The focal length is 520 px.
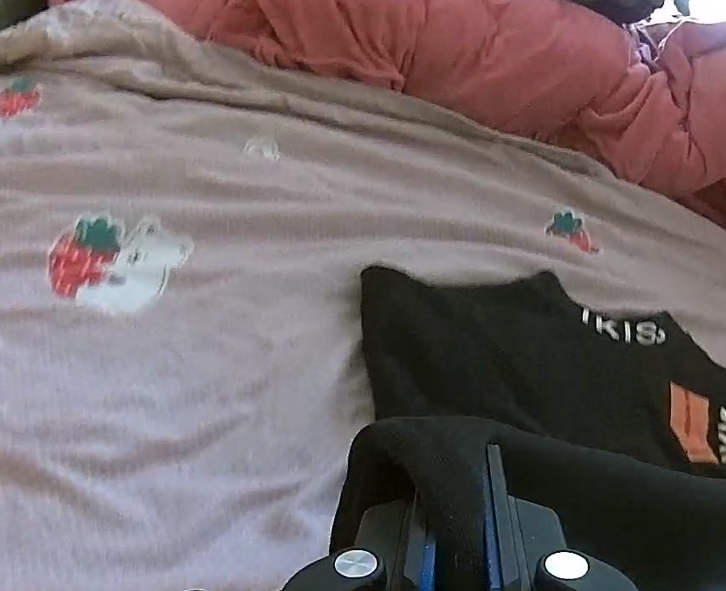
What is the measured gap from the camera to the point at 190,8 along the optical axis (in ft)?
1.78

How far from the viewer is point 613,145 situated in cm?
55.5

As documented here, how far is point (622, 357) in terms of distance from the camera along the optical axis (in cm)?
36.4

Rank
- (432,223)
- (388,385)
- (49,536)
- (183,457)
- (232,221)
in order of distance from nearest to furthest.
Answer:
(49,536)
(183,457)
(388,385)
(232,221)
(432,223)

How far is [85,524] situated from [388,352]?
19.2cm

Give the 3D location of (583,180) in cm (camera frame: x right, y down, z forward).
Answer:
(25.0, -13.8, 55.7)

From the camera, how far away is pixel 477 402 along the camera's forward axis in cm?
27.8

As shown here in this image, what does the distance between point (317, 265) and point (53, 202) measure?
202 millimetres

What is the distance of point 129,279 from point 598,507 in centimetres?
29.3

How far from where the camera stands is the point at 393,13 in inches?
19.16

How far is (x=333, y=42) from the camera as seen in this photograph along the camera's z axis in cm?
50.4

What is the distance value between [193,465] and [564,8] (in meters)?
0.63

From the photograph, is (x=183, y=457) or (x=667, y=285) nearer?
(x=183, y=457)

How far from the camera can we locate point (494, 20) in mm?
529

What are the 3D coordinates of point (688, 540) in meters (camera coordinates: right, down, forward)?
(0.087, 0.067, 0.110)

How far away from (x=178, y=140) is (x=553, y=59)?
0.40 m

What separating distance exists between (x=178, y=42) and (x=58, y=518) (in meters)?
0.50

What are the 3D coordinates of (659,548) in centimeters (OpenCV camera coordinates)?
(7.6, 6.7, 11.0)

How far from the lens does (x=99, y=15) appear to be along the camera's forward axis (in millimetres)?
465

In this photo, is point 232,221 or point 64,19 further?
point 64,19

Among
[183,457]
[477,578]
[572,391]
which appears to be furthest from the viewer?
[572,391]

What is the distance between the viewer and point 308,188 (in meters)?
0.43

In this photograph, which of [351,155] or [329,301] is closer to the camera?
[329,301]
